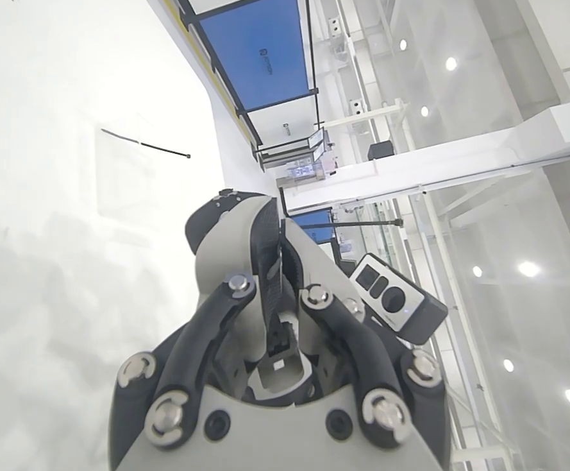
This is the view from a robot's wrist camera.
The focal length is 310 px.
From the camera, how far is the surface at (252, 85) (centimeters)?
Roughly 287.9 centimeters

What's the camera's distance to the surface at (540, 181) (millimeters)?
Roughly 2870 millimeters

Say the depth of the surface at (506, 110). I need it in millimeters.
Roughly 2946 millimeters

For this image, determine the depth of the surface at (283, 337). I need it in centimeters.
Roughly 17.5 centimeters

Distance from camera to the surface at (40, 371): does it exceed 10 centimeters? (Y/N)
Y

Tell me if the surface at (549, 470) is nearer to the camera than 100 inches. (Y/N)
N

